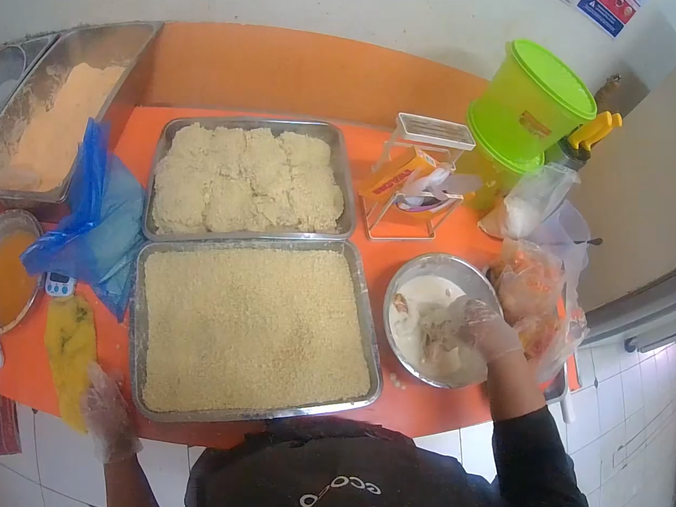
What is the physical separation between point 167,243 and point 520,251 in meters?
0.632

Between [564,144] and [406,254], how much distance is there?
442 mm

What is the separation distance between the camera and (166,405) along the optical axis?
40.1 cm

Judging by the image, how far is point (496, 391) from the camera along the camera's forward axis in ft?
1.290

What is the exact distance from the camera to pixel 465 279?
597mm

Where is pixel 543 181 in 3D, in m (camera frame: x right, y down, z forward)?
(0.413, -0.142, 0.564)

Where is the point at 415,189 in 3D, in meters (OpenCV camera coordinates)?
(0.121, -0.099, 0.501)

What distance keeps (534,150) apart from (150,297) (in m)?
0.757

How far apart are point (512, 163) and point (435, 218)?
0.201 m

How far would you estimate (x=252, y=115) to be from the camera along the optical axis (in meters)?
0.628

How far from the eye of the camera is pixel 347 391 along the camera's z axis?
0.477 meters

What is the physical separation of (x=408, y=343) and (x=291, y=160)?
406 millimetres

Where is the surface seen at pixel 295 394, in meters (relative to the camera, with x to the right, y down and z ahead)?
(-0.063, 0.206, 0.451)

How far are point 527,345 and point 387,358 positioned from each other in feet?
0.823

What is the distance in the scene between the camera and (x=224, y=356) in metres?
0.472

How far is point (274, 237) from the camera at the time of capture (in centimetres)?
53.9

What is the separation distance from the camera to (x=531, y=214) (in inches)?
24.99

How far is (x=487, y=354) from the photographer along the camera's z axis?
1.345 ft
